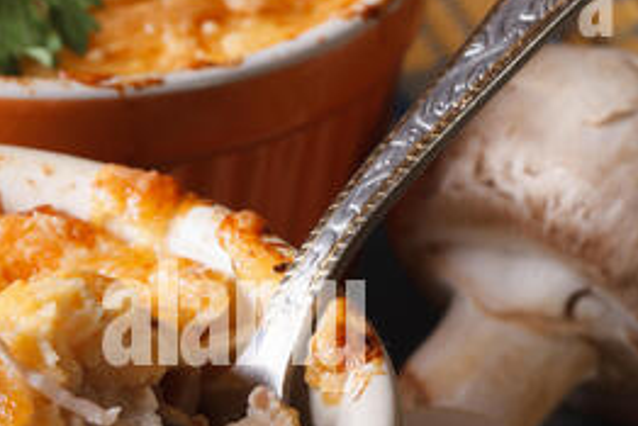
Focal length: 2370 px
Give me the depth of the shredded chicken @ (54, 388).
The camera is 25.8 cm from the shredded chicken @ (54, 388).
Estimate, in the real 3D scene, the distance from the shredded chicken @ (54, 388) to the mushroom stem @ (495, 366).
~11.7 cm
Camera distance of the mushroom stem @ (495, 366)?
35.9 cm.
